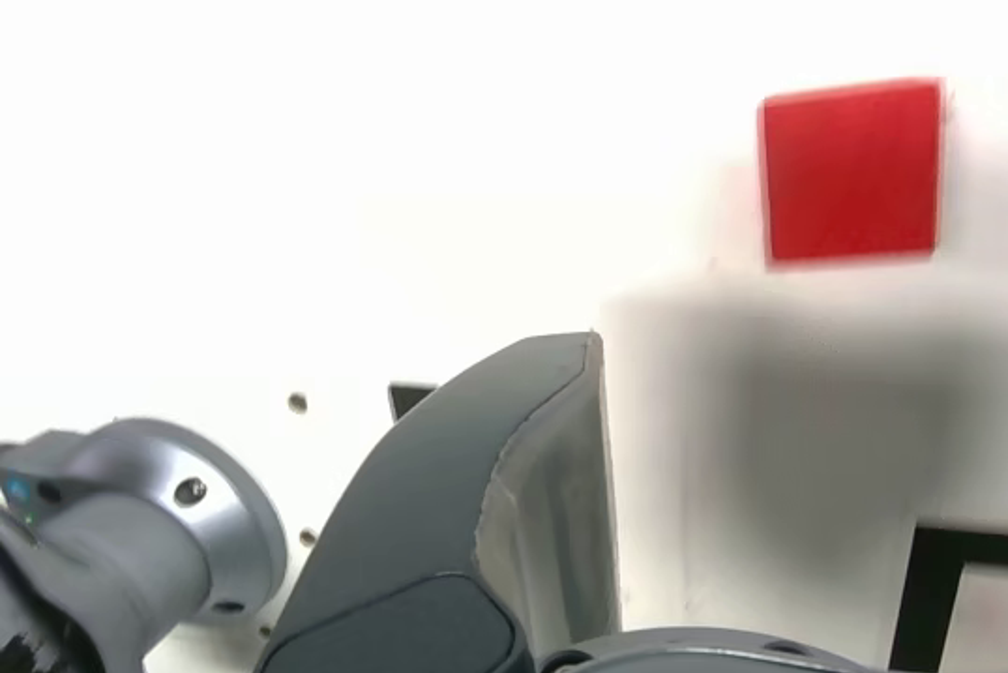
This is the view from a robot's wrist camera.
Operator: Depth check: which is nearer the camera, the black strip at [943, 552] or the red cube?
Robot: The red cube
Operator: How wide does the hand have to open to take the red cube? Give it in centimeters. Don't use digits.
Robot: Five centimetres
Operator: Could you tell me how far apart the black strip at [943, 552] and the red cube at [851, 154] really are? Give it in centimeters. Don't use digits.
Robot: Fourteen centimetres
